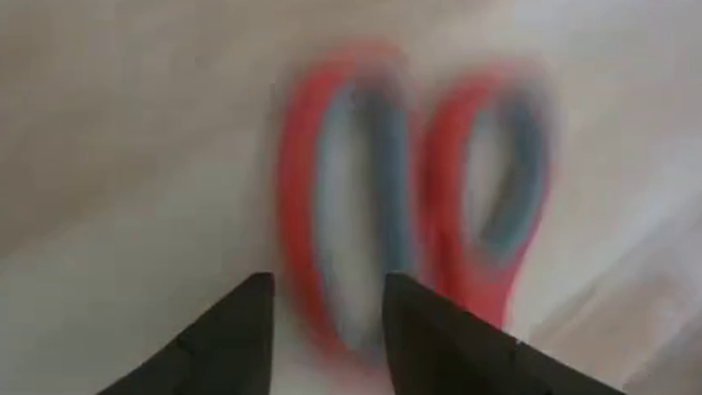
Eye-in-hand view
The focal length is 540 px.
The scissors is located 1.7 inches from the end effector's fingertips.
